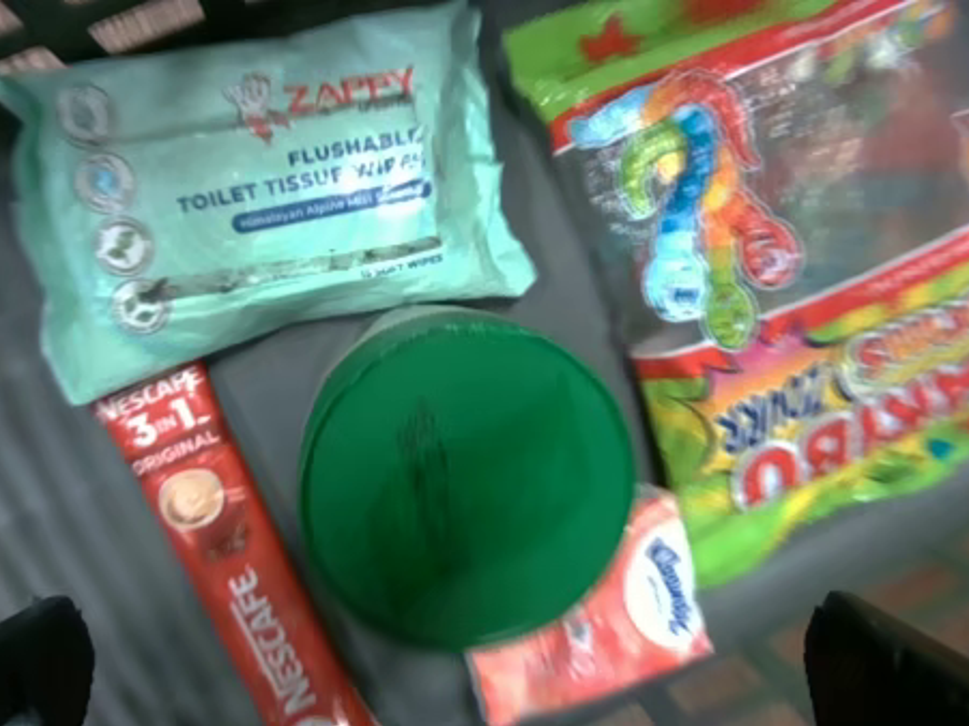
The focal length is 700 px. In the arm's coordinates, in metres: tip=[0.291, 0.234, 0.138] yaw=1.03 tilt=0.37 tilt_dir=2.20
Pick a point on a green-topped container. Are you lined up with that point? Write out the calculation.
Green-topped container: at (467, 449)
Spot straight below the gripper: (419, 545)
Gap right in the image ≈ 0.009 m
Gap up in the image ≈ 0.018 m
Image right, in the arm's axes = (cos(yaw), sin(yaw)) = (cos(1.03), sin(1.03)) = (0.515, 0.857)
Image up, in the arm's axes = (-sin(yaw), cos(yaw)) = (-0.857, 0.515)
Move = gap right × image right + gap up × image up = 0.009 × (0.515, 0.857) + 0.018 × (-0.857, 0.515) = (-0.011, 0.017) m
Target = tip + move = (0.291, 0.234) + (-0.011, 0.017) = (0.280, 0.251) m
Distance to move = √((-0.011)² + 0.017²) = 0.02025 m
Lined up (within 0.02 m)? 0.02025 ≥ 0.02, so no
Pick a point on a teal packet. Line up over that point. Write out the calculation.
Teal packet: at (258, 179)
Spot straight below the gripper: (419, 545)
Gap right in the image ≈ -0.033 m
Gap up in the image ≈ 0.075 m
Image right, in the arm's axes = (cos(yaw), sin(yaw)) = (cos(1.03), sin(1.03)) = (0.515, 0.857)
Image up, in the arm's axes = (-sin(yaw), cos(yaw)) = (-0.857, 0.515)
Move = gap right × image right + gap up × image up = -0.033 × (0.515, 0.857) + 0.075 × (-0.857, 0.515) = (-0.081, 0.010) m
Target = tip + move = (0.291, 0.234) + (-0.081, 0.010) = (0.210, 0.244) m
Distance to move = √((-0.081)² + 0.010²) = 0.082 m
Lined up before the move (within 0.02 m)? 0.082 ≥ 0.02, so no
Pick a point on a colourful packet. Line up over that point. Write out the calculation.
Colourful packet: at (630, 634)
Spot straight below the gripper: (419, 545)
Gap right in the image ≈ 0.067 m
Gap up in the image ≈ -0.050 m
Image right, in the arm's axes = (cos(yaw), sin(yaw)) = (cos(1.03), sin(1.03)) = (0.515, 0.857)
Image up, in the arm's axes = (-sin(yaw), cos(yaw)) = (-0.857, 0.515)
Move = gap right × image right + gap up × image up = 0.067 × (0.515, 0.857) + (-0.050) × (-0.857, 0.515) = (0.077, 0.032) m
Target = tip + move = (0.291, 0.234) + (0.077, 0.032) = (0.368, 0.266) m
Distance to move = √(0.077² + 0.032²) = 0.083 m
Lined up before the move (within 0.02 m)? 0.083 ≥ 0.02, so no
